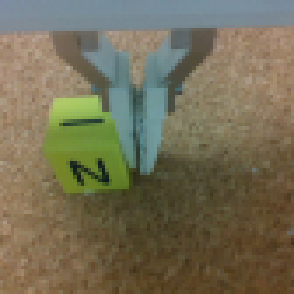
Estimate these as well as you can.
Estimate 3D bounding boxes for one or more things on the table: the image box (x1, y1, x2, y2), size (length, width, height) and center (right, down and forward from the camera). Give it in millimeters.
1. yellow-green letter block: [46, 94, 130, 192], [32, 30, 42], [-25, 1, 175] mm

